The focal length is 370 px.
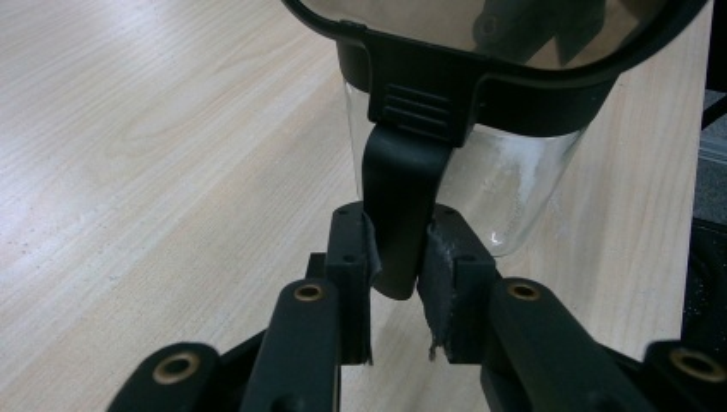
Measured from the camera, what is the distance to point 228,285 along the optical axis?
144mm

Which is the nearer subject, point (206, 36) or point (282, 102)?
point (282, 102)

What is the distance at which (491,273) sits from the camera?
72 millimetres

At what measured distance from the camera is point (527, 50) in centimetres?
6.9

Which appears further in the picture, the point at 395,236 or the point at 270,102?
the point at 270,102

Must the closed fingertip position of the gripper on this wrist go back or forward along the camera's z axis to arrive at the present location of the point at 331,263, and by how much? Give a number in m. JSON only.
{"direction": "back", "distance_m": 0.040}

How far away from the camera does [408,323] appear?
133mm

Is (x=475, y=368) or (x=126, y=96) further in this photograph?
(x=126, y=96)

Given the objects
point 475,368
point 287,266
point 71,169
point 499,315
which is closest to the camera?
point 499,315

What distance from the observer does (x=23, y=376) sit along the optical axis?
0.13 m

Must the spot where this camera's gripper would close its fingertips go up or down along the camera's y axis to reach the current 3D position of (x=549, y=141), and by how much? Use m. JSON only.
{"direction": "up", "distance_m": 0.023}

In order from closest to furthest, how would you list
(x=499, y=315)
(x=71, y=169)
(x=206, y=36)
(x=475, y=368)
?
(x=499, y=315) → (x=475, y=368) → (x=71, y=169) → (x=206, y=36)

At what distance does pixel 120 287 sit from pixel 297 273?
0.228 feet

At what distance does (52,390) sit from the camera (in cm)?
12.3

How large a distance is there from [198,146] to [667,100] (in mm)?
254

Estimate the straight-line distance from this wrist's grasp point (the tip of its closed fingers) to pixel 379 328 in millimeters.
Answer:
43

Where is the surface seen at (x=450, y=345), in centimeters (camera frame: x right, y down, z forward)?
(1.8, 2.8, 7.5)

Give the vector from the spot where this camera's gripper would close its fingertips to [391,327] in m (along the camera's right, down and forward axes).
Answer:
(0.000, 0.037, 0.020)

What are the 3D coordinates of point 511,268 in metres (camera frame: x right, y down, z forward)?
(0.059, 0.025, 0.145)

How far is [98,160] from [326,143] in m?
0.12

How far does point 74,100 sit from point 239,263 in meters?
0.17

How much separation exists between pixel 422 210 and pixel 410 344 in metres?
0.07

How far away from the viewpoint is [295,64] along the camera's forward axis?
23.4cm

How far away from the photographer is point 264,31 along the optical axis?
0.860 ft

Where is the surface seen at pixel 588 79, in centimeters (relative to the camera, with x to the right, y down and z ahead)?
(4.3, -2.4, 7.0)

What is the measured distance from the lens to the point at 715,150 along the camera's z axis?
3.000 feet

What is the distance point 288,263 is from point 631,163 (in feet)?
0.54
